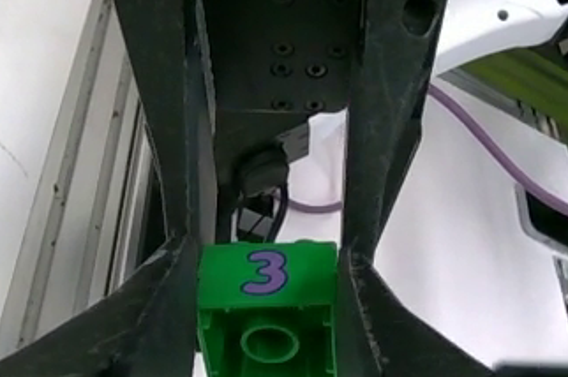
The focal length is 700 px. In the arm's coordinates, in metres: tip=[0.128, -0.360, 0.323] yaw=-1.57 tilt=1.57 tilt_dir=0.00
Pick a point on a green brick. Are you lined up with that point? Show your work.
Green brick: pixel (265, 295)
Spot straight below the gripper: (260, 268)
Error right in the image ≈ 0.002 m
Error up in the image ≈ -0.005 m
Image right, in the arm's axes = (cos(yaw), sin(yaw)) = (cos(-1.57), sin(-1.57)) = (0.001, -1.000)
Image up, in the arm's axes = (-sin(yaw), cos(yaw)) = (1.000, 0.001)
Move = error right × image right + error up × image up = 0.002 × (0.001, -1.000) + (-0.005) × (1.000, 0.001) = (-0.005, -0.002) m
Target = tip + move = (0.128, -0.360) + (-0.005, -0.002) = (0.123, -0.362) m
Length of the move = √((-0.005)² + (-0.002)²) = 0.005 m
Lined up (within 0.02 m)? 0.005 < 0.02, so yes
